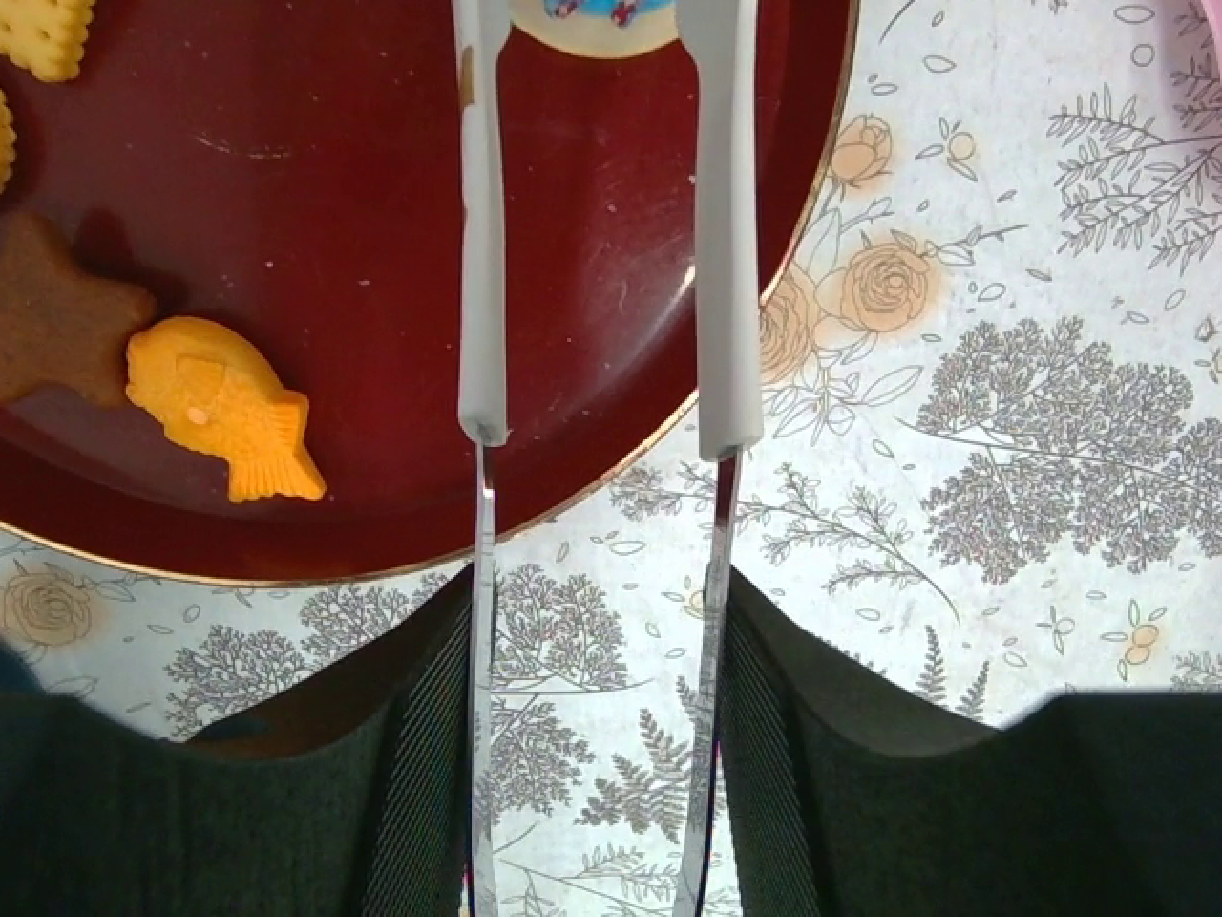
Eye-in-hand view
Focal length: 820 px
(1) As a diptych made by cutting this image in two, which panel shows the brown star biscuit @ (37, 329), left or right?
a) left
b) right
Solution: a
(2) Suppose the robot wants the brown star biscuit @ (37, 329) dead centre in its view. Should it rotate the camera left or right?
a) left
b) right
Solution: a
